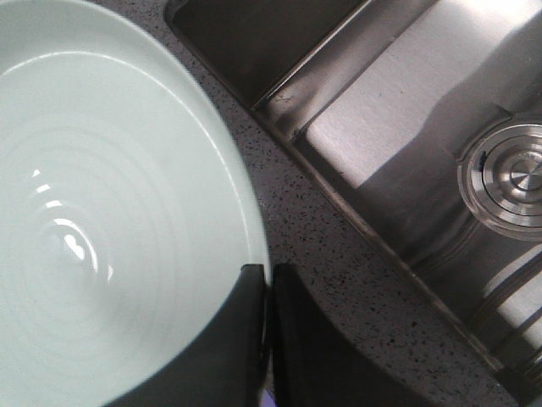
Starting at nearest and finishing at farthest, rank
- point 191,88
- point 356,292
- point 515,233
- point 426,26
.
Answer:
point 191,88, point 356,292, point 515,233, point 426,26

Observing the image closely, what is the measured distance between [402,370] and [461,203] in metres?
0.28

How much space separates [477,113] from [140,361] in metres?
0.46

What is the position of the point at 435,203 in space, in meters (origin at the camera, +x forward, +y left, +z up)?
(0.467, -0.184, -0.016)

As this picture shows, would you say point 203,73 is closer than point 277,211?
No

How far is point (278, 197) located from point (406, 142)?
26.4cm

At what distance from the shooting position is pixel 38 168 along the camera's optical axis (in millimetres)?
148

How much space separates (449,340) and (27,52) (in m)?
0.24

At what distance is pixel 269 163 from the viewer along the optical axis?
294 mm

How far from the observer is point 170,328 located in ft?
0.43

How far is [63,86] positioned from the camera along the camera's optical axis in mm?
144

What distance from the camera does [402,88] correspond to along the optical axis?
506mm

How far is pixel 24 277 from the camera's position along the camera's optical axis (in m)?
0.15

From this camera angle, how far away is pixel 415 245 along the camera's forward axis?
1.522ft

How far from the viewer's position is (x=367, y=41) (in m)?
0.53

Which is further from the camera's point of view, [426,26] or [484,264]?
[426,26]

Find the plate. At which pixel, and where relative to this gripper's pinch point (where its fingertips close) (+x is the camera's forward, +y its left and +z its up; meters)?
(109,212), offset (0.021, 0.053, 0.022)

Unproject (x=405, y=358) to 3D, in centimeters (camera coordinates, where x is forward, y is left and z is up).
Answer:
(23.6, -7.6, -9.5)
